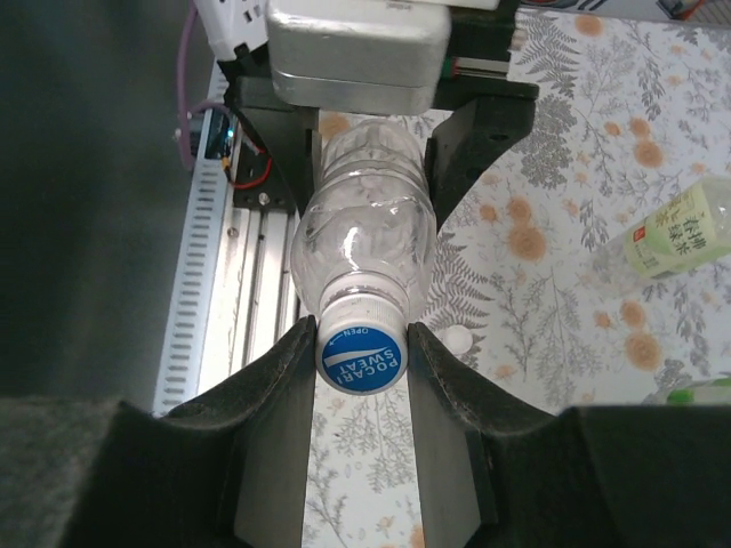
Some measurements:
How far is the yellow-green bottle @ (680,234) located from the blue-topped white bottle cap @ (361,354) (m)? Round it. 0.37 meters
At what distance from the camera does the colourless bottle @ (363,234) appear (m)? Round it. 0.17 meters
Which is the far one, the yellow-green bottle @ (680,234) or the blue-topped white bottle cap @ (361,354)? the yellow-green bottle
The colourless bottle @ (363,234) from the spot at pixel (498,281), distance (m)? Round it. 0.37 meters
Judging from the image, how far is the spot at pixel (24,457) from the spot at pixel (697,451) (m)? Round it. 0.05 meters
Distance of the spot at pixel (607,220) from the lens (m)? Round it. 0.54 meters
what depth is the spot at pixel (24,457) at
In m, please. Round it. 0.03 meters
